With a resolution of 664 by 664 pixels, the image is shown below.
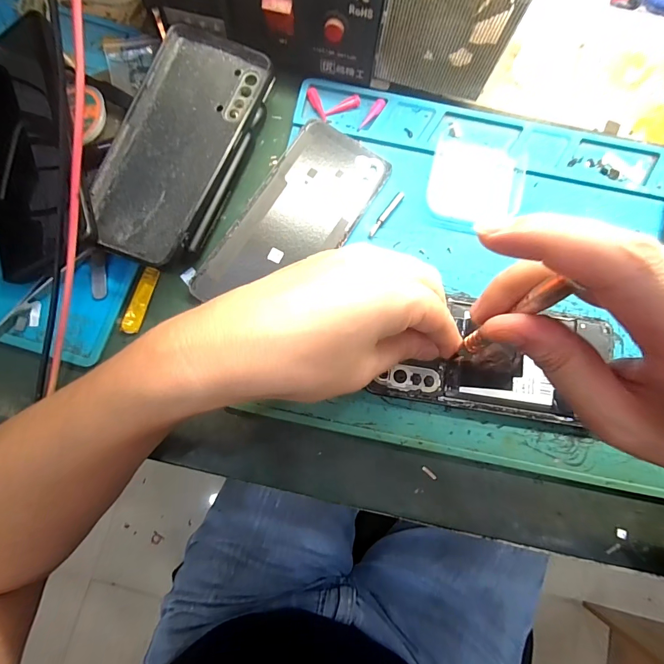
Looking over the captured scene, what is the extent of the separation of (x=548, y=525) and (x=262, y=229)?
0.266 metres

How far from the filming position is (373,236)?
25.5 cm

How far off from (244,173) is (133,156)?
7.2 cm

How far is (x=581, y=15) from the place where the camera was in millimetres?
292

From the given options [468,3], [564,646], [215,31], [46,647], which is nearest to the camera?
[468,3]

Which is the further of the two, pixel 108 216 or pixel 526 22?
pixel 526 22

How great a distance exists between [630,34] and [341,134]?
0.822 ft

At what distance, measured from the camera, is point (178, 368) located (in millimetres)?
142

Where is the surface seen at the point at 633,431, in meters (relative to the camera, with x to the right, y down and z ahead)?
(0.112, 0.037, 0.135)

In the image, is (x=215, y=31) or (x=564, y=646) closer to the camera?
(x=215, y=31)

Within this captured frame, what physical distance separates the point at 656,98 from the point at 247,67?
0.316 meters

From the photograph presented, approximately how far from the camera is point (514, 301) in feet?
0.499

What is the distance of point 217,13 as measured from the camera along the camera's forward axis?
232mm

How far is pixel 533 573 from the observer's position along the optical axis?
0.457 meters

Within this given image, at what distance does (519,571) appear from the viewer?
1.489 ft

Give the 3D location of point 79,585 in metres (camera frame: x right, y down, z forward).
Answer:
(-0.598, 0.601, 0.859)

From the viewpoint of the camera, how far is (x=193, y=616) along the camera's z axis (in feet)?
1.269

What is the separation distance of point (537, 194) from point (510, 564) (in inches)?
17.35

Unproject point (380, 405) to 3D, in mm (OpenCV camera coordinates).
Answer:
(31, 47, 234)

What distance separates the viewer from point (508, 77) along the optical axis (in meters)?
0.283

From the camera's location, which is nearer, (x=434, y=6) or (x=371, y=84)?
(x=434, y=6)

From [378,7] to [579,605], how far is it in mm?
1268

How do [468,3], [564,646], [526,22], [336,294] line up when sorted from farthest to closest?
[564,646], [526,22], [468,3], [336,294]
